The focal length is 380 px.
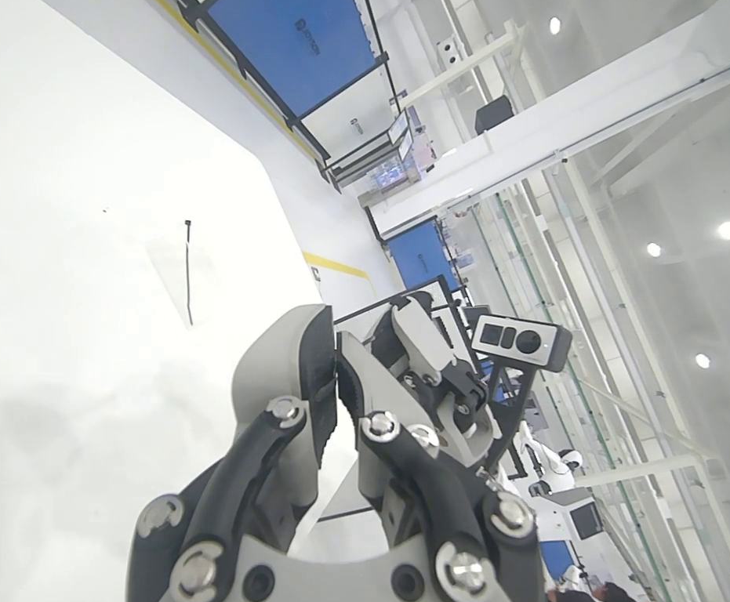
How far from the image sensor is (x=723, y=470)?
4110 millimetres

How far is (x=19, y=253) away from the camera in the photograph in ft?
0.70

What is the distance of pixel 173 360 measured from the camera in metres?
0.29

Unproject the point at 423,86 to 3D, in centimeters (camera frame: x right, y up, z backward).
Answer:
(67.8, 253.3, -450.2)

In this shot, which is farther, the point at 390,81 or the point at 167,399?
the point at 390,81

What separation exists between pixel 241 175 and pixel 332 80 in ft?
8.86

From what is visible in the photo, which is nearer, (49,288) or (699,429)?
(49,288)

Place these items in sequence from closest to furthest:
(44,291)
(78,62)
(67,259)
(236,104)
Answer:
(44,291), (67,259), (78,62), (236,104)

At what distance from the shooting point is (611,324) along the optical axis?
4.68 m

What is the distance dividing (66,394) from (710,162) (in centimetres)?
463.5

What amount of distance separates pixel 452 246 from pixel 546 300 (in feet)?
5.08

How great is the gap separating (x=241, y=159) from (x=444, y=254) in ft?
14.01

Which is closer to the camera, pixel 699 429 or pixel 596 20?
pixel 596 20

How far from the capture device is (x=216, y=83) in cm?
212.9

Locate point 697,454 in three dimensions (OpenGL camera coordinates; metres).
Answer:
(3.913, -1.820, -4.275)

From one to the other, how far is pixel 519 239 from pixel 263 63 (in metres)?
4.05

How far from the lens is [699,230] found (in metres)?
3.65

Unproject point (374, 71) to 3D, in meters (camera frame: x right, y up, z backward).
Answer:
(0.059, 1.783, -2.939)

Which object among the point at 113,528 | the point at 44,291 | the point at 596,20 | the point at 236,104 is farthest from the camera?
the point at 596,20

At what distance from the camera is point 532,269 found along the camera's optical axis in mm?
5206

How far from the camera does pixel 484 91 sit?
488.0cm

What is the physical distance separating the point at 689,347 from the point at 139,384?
5422 millimetres

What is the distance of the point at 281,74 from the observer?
263.5 cm
